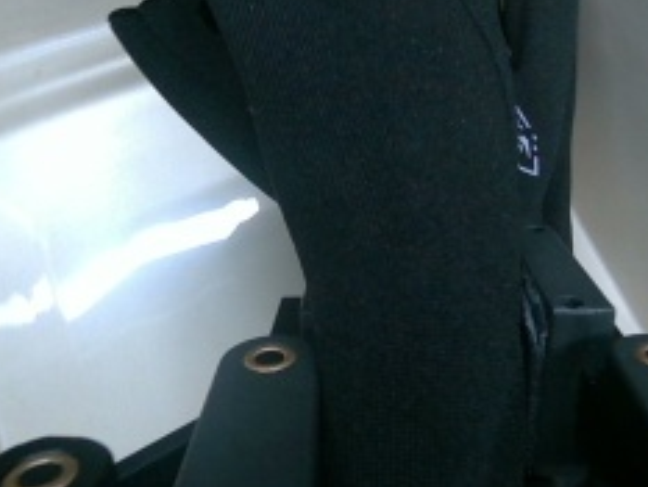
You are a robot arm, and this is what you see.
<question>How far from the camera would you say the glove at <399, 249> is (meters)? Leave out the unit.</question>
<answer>0.081</answer>
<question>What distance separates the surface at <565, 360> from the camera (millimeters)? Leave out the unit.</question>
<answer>79</answer>
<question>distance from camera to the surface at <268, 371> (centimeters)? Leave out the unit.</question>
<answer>7.4</answer>
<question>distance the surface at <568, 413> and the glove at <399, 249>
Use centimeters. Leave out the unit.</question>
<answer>3.3</answer>
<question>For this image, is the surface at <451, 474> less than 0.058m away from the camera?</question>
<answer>No.</answer>
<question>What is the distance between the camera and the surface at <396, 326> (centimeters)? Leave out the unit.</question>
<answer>7.9</answer>
